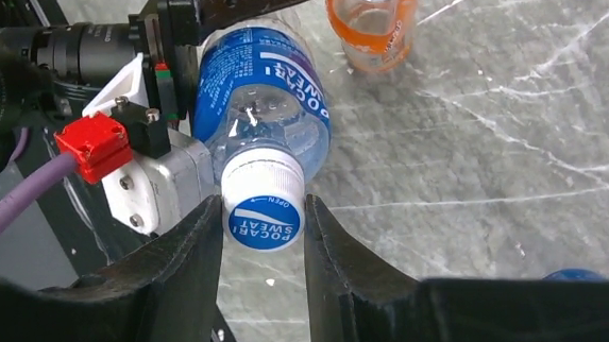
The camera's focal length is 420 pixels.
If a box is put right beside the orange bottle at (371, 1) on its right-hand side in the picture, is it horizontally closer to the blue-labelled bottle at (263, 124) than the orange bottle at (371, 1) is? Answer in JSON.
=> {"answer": "no"}
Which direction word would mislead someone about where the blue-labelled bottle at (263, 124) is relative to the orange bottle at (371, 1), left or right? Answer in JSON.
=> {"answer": "right"}
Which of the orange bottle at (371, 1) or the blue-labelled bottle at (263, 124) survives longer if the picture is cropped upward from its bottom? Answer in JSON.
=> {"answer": "the orange bottle"}
